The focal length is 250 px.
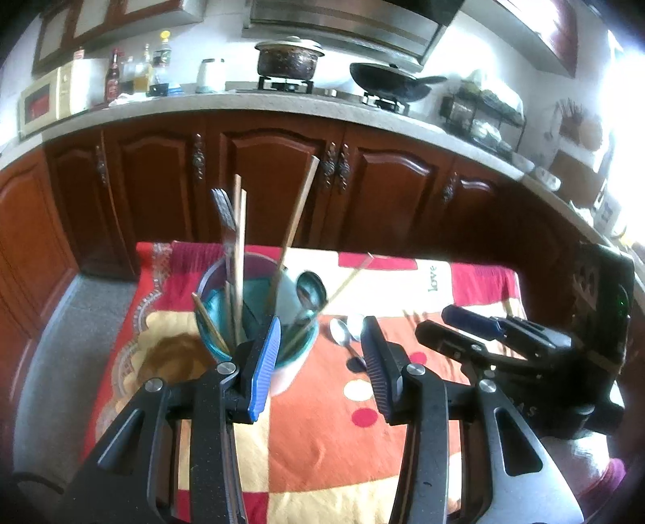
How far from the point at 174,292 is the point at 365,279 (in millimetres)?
330

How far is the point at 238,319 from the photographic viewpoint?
0.850 feet

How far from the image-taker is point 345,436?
9.85 inches

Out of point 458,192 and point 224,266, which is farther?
point 458,192

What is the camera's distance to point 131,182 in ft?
2.086

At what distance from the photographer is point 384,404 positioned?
0.240ft

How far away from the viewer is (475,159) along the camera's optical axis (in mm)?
689

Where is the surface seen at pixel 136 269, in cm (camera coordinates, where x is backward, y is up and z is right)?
(-87.1, -2.1, -79.3)

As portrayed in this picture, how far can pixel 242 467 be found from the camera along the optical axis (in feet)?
0.652

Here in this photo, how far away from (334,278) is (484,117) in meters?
1.268

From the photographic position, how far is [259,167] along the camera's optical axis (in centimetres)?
68.7

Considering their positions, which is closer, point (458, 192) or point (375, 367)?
point (375, 367)

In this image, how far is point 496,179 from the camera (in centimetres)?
76.2

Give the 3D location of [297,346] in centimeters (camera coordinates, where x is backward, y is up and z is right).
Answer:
(-22.5, -7.8, -2.0)

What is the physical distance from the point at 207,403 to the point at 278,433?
0.791 ft

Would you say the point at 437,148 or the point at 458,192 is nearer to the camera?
the point at 437,148

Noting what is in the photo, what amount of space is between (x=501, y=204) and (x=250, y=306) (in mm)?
1076
